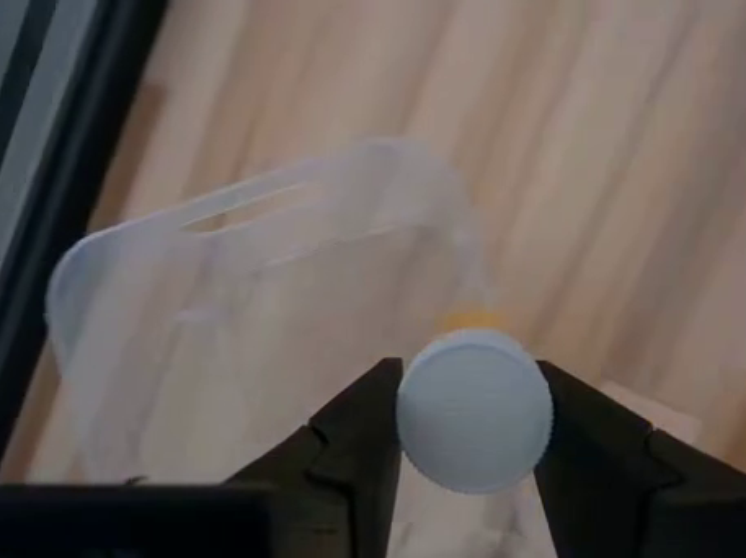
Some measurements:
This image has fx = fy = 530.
Edge to edge, the white cap spans 25 mm.
The white cap sits 86 mm from the camera.
